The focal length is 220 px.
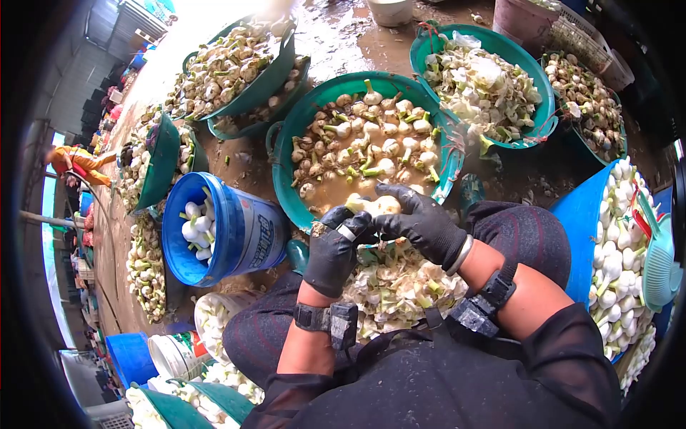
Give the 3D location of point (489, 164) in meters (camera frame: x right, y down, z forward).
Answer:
(0.486, -0.175, 0.671)

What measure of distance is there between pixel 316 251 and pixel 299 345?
13.9 cm

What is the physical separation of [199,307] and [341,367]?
1.889ft

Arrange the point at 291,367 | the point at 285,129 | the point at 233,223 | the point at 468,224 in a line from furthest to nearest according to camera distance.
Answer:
the point at 285,129, the point at 468,224, the point at 233,223, the point at 291,367

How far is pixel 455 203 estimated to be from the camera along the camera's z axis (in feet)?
2.234

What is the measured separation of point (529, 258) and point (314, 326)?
309 millimetres

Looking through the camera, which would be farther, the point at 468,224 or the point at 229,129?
the point at 229,129

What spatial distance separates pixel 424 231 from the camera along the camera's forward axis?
0.811 feet

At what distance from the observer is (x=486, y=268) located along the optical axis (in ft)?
0.717

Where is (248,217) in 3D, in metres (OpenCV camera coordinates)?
(-0.295, 0.011, 0.566)

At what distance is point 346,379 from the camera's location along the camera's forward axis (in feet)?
0.976

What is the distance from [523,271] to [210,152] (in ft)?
4.505

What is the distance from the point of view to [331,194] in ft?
2.209

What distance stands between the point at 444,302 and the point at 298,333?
41.5 centimetres

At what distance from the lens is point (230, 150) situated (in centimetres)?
96.8

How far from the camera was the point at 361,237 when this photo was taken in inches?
13.29

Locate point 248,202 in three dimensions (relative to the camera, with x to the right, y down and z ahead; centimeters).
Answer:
(-31.3, -3.1, 59.4)

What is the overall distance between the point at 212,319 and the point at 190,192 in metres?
0.428

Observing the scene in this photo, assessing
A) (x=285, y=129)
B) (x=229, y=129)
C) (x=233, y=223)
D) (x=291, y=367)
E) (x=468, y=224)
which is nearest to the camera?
(x=291, y=367)

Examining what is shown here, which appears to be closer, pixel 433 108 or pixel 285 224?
pixel 433 108

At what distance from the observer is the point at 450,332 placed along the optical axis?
32.1 centimetres

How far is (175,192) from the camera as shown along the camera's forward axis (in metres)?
0.519

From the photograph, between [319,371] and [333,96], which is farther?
[333,96]
